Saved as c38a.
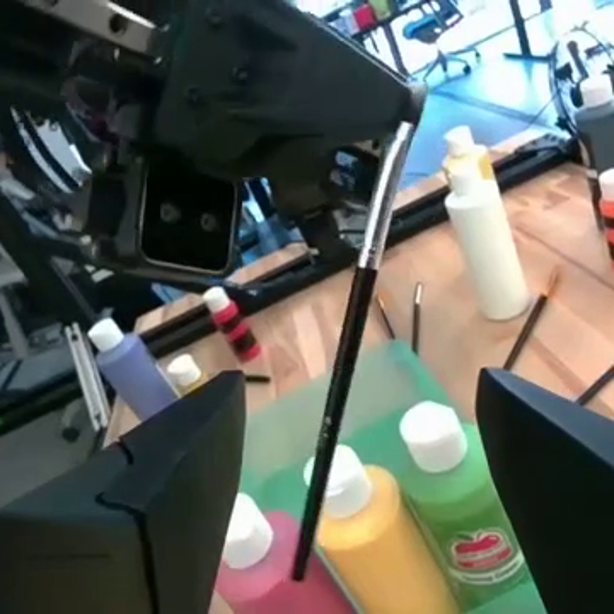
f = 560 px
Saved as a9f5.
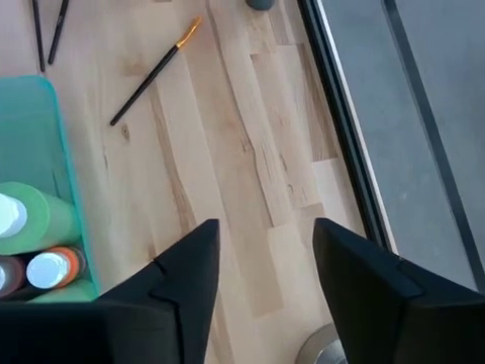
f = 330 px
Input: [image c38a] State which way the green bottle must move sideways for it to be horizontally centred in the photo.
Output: Left
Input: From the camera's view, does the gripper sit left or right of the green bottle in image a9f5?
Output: Right
